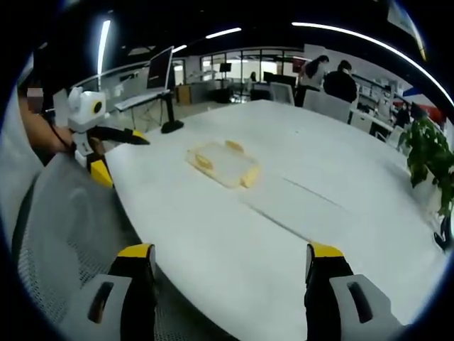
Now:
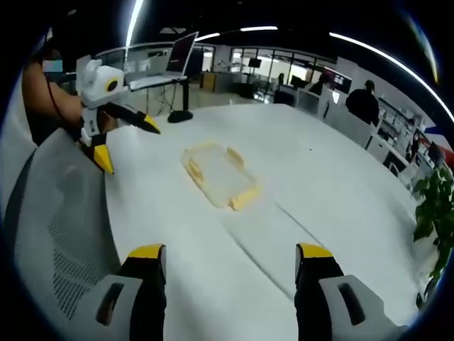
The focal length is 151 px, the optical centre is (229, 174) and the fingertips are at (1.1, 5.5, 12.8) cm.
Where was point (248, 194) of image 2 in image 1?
[254, 173]
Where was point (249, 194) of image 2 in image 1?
[254, 172]
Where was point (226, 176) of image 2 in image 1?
[231, 163]
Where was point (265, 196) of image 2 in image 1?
[269, 173]
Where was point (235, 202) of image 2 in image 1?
[246, 181]
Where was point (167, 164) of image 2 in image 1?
[173, 165]
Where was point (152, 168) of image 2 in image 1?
[160, 171]
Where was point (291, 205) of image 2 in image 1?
[294, 176]
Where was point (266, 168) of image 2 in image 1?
[263, 151]
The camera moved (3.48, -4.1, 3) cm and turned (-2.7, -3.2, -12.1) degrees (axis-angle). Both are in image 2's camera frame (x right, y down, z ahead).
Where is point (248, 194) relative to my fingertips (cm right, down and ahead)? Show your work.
Same point in image 1: (254, 173)
Lens distortion: small
With the camera's turn undone = (254, 173) rotated by (2.7, 3.2, 12.1) degrees = (263, 172)
Parallax in y = 172 - 194 = -22 px
Pixels from centre = 172 - 174 = -2 px
Depth = (focal length * move down - pixels from centre * move ahead) / parallax = (151 * (-4.1) - (-2) * 3) / (-22) = (-619.1 - (-6)) / (-22) = -613.1 / (-22) = 27.9 cm
Right of the camera ~ 3.7 cm
Down from the camera ~ 3.8 cm
Offset = (right, down, depth) - fingertips = (3.7, 3.8, 27.9) - (1.1, 5.5, 12.8) = (2.6, -1.7, 15.1) cm
Between the fingers? no
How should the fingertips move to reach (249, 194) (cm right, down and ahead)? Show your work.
Same point in image 1: (254, 172)
Lens distortion: small
With the camera's turn undone = (254, 172) rotated by (2.7, 3.2, 12.1) degrees = (263, 171)
Parallax in y = 171 - 194 = -23 px
Pixels from centre = 171 - 174 = -3 px
Depth = (focal length * move down - pixels from centre * move ahead) / parallax = (151 * (-4.1) - (-3) * 3) / (-23) = (-619.1 - (-9)) / (-23) = -610.1 / (-23) = 26.5 cm
Right of the camera = (x - centre x) * depth / focal length = (249 - 229) * 26.5 / 151 = 3.5 cm
Down from the camera = (y - centre y) * depth / focal length = (194 - 174) * 26.5 / 151 = 3.5 cm
Offset = (right, down, depth) - fingertips = (3.5, 3.5, 26.5) - (1.1, 5.5, 12.8) = (2.4, -2.0, 13.7) cm
Between the fingers? no
